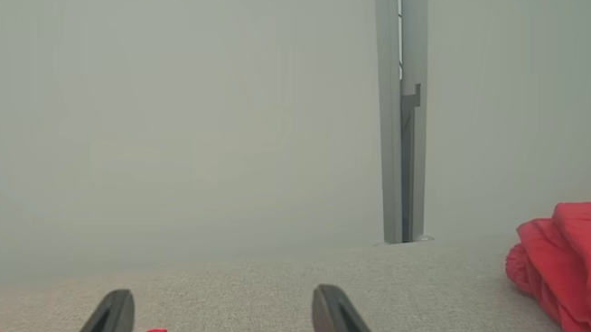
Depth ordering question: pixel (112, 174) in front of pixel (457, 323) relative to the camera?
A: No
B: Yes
A
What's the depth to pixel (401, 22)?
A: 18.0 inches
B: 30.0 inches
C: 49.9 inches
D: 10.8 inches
B
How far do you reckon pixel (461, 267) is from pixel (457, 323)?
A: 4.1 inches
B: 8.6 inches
A
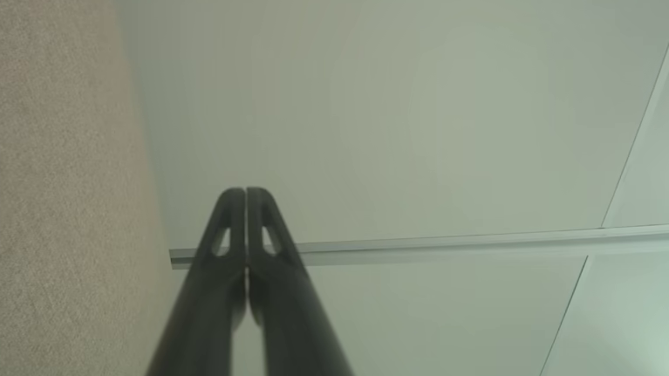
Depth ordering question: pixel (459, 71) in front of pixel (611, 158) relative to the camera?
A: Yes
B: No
A
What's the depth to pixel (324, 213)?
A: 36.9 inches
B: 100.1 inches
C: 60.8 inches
A
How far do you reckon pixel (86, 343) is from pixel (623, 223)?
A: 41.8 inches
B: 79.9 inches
A
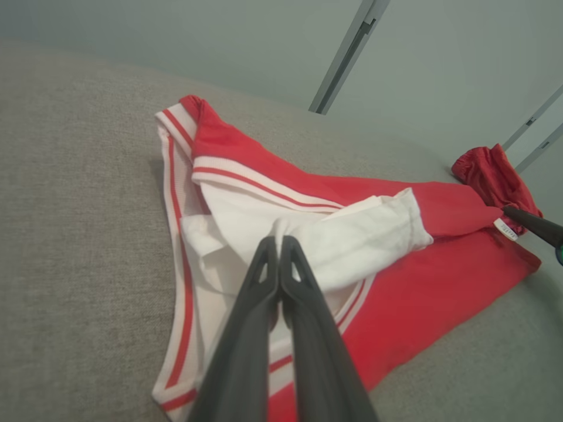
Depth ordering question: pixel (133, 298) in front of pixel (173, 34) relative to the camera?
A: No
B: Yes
B
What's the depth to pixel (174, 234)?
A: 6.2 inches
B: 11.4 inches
A
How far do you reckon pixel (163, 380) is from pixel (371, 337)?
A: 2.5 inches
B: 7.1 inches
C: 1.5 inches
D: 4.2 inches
D
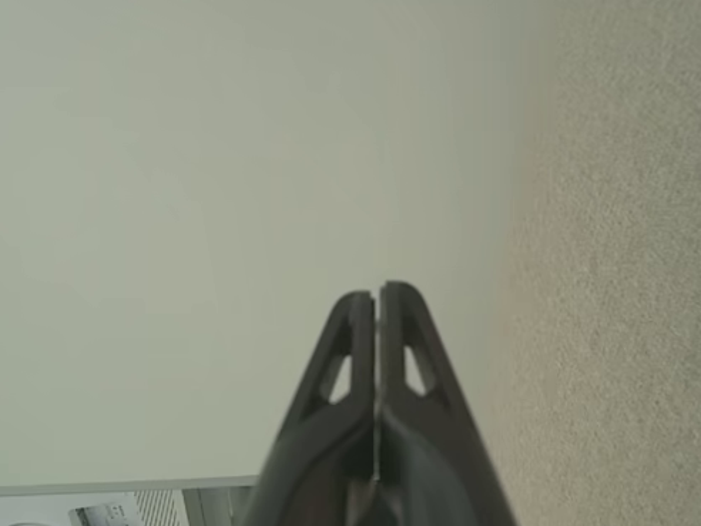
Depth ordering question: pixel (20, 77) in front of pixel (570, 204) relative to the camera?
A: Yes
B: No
B
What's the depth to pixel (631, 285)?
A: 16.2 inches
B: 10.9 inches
B
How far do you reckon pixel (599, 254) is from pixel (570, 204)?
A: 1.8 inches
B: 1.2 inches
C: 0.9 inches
A
